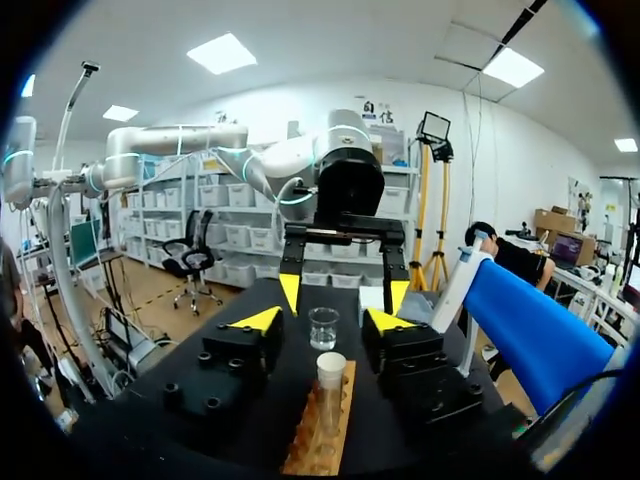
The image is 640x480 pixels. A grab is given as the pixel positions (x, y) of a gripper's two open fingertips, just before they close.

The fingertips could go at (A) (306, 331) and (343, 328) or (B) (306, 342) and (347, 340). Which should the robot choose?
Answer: A

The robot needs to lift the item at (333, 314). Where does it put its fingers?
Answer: [[304, 325], [343, 326]]

